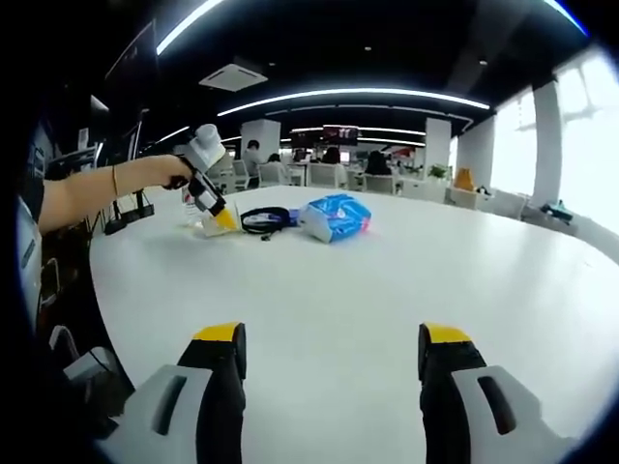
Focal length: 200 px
Tell me which of the spot at (x=333, y=119) and the spot at (x=406, y=182) sits nearer to the lens. Use a full sentence. Answer: Between the spot at (x=333, y=119) and the spot at (x=406, y=182), the lens is nearest to the spot at (x=406, y=182).
Need the closer of the spot at (x=344, y=232) and the spot at (x=445, y=216) to the camera. Use a full sentence. Answer: Comparing the spot at (x=344, y=232) and the spot at (x=445, y=216), the smaller distance from the camera belongs to the spot at (x=344, y=232).
Estimate how far from the lens the spot at (x=284, y=87) is. (Unit: m) Use a full sentence. Answer: Relative to the camera, the spot at (x=284, y=87) sits at a depth of 3.72 meters.
Please tell me the depth of the spot at (x=319, y=101) as seen from the camera. (Unit: m) Use a full sentence. Answer: Looking through the camera, the spot at (x=319, y=101) is about 4.48 meters away.
please estimate depth for the spot at (x=332, y=405)
(Unit: m) Use a full sentence. Answer: The estimated depth of the spot at (x=332, y=405) from the camera is 0.11 meters.
What's the distance between the spot at (x=445, y=216) and the spot at (x=284, y=87)? (Unit: m) Use a full sentence. Answer: The 3D distance between the spot at (x=445, y=216) and the spot at (x=284, y=87) comes to 4.69 meters.
